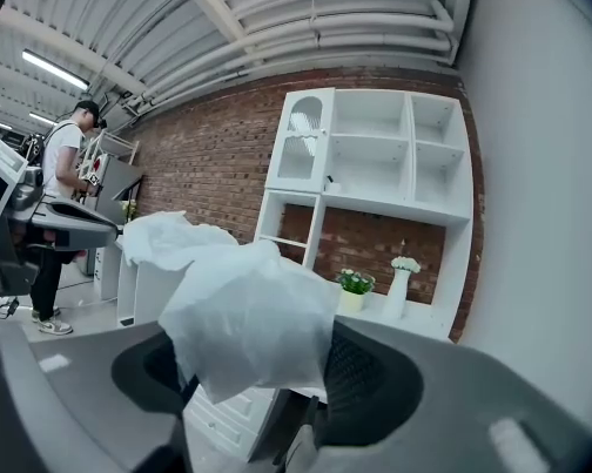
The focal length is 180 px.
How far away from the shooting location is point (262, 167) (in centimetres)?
126.8

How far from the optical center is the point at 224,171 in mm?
1367

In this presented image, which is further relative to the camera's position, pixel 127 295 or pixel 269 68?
pixel 269 68

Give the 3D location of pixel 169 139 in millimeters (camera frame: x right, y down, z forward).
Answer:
(-1535, -1224, 1675)

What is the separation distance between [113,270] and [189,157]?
4.581 feet

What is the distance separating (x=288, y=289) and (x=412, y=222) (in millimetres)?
1124

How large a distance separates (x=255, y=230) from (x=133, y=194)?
1868mm

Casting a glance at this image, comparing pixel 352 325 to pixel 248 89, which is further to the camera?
pixel 248 89

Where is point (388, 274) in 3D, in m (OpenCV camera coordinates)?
(0.536, 0.217, 0.990)

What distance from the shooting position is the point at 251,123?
4.365 ft

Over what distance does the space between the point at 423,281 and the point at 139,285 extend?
1660 millimetres

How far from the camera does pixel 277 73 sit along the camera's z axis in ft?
4.262

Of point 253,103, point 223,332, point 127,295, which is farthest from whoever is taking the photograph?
point 253,103

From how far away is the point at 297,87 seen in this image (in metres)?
1.238

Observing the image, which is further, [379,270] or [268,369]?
[379,270]

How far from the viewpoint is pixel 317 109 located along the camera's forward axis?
842 millimetres

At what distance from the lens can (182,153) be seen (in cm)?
156.6

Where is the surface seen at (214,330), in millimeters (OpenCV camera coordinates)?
(-37, 45, 73)

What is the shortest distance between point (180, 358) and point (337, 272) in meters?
1.060

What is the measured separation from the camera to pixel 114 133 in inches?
87.87

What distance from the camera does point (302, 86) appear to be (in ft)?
4.022

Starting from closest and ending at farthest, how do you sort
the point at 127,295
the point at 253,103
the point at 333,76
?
the point at 127,295 → the point at 333,76 → the point at 253,103

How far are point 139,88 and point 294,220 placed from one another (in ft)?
9.988
